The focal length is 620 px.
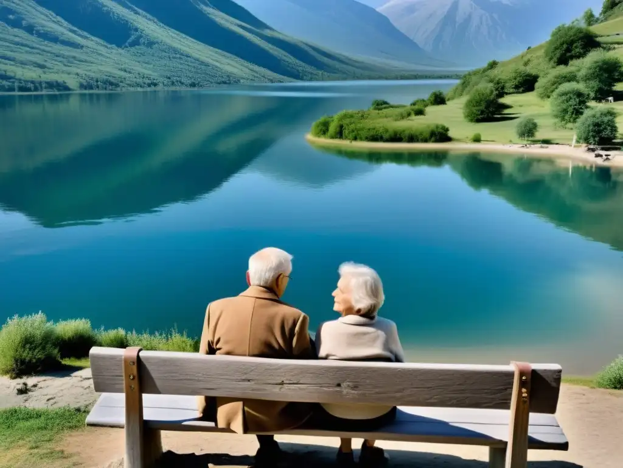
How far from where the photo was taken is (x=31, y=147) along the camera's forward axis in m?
41.4

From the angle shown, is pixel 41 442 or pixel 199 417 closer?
pixel 199 417

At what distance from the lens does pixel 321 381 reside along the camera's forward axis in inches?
106

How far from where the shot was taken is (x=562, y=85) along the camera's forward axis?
42.8m

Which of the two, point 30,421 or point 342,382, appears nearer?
point 342,382

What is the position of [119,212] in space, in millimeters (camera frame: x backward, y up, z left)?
(-22141, 768, 6826)

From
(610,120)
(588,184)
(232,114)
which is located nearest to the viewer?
(588,184)

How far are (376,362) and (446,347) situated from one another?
6.87 m

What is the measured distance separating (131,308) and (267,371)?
9.20 m

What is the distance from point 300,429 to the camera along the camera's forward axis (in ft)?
9.68

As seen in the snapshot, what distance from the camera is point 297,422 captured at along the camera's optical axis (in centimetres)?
296

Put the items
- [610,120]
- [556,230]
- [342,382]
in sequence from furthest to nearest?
[610,120] > [556,230] > [342,382]

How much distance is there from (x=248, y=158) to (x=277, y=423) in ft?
113

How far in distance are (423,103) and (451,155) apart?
900 inches

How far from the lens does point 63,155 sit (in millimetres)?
38312

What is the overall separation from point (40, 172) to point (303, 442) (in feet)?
105

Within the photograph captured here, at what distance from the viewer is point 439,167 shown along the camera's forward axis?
3231 cm

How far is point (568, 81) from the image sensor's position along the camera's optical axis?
166 feet

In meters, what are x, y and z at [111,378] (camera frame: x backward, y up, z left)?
(-2.82, -0.65, 0.91)

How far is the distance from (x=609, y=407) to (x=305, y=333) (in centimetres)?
349

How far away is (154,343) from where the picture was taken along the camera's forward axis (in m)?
7.61

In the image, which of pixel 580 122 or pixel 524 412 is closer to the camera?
pixel 524 412

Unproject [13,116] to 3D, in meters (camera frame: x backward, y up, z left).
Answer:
(-63.84, 12.01, 30.60)
